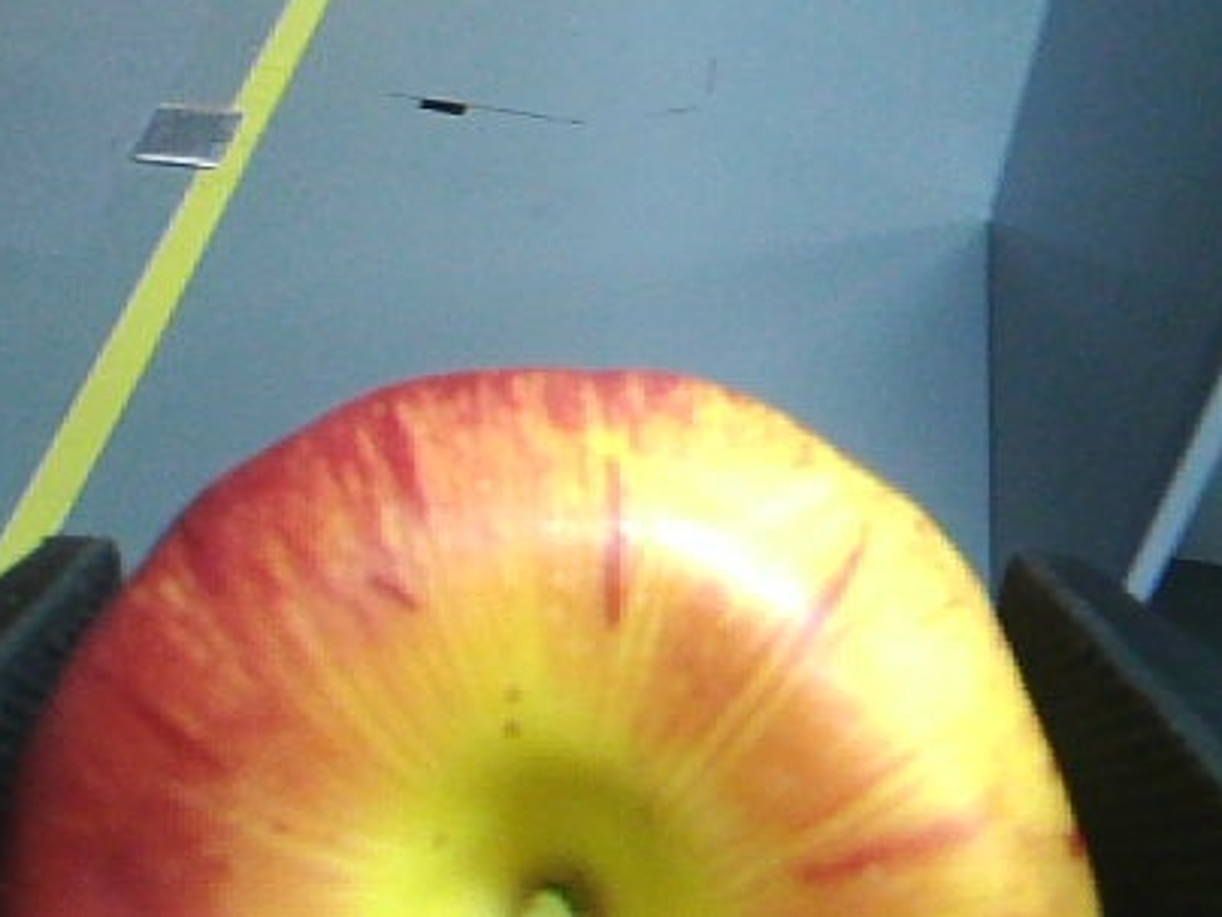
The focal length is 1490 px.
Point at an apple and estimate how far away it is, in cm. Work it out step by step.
Location: (548, 712)
Edges: (49, 711), (1029, 711)
Span in pixels = 1029 - 49 = 980 px
True span: about 6.2 cm
Depth = focal length * true span / span in pixels = 1490 * 6.2 / 980 = 9.4 cm
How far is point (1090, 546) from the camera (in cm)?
113.9
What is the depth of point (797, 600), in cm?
9.3
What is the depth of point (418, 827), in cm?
8.9
